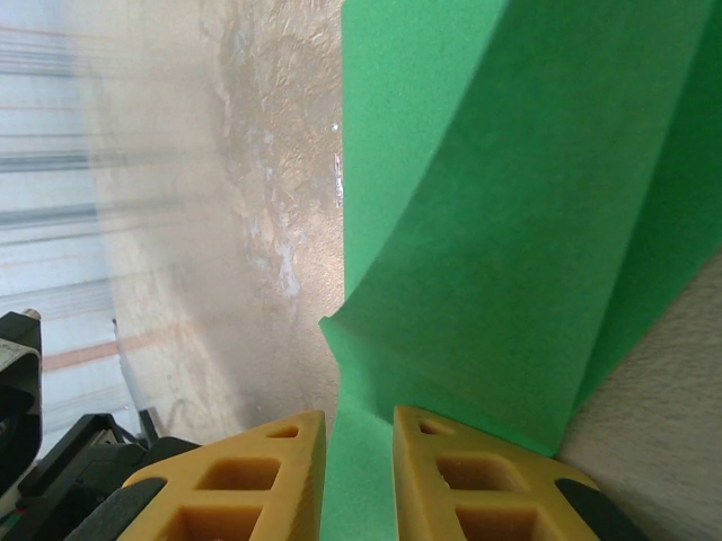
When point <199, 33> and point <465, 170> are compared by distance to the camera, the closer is point <465, 170>.
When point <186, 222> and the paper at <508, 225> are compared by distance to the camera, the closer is the paper at <508, 225>.
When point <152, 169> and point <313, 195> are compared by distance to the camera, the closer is point <313, 195>.
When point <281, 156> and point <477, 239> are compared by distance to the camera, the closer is point <477, 239>.
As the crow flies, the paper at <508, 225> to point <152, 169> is 25 centimetres.
